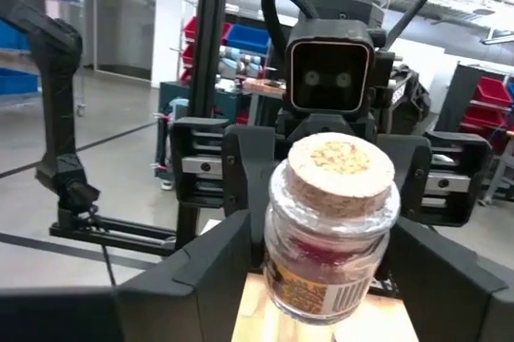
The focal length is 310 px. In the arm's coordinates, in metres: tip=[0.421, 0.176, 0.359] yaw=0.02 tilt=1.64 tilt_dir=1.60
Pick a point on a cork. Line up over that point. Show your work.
Cork: at (341, 170)
Going straight down, the gripper lands at: (320, 225)
Gap right in the image ≈ 0.000 m
Gap up in the image ≈ -0.021 m (measured parallel to the ground, though from here the point appears above the landing spot)
Image right, in the arm's axes = (cos(yaw), sin(yaw)) = (cos(0.02), sin(0.02)) = (1.000, 0.020)
Image up, in the arm's axes = (-sin(yaw), cos(yaw)) = (-0.020, 1.000)
Move = gap right × image right + gap up × image up = 0.000 × (1.000, 0.020) + (-0.021) × (-0.020, 1.000) = (0.000, -0.021) m
Target = tip + move = (0.421, 0.176) + (0.000, -0.021) = (0.421, 0.155) m
Distance to move = √(0.000² + (-0.021)²) = 0.021 m
Lined up to begin with (within 0.02 m)? 0.021 ≥ 0.02, so no
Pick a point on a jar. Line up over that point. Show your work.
Jar: at (326, 238)
Going straight down, the gripper lands at: (320, 225)
Gap right in the image ≈ -0.003 m
Gap up in the image ≈ -0.027 m
Image right, in the arm's axes = (cos(yaw), sin(yaw)) = (cos(0.02), sin(0.02)) = (1.000, 0.020)
Image up, in the arm's axes = (-sin(yaw), cos(yaw)) = (-0.020, 1.000)
Move = gap right × image right + gap up × image up = -0.003 × (1.000, 0.020) + (-0.027) × (-0.020, 1.000) = (-0.002, -0.027) m
Target = tip + move = (0.421, 0.176) + (-0.002, -0.027) = (0.419, 0.149) m
Distance to move = √((-0.002)² + (-0.027)²) = 0.027 m
Lined up to begin with (within 0.02 m)? 0.027 ≥ 0.02, so no
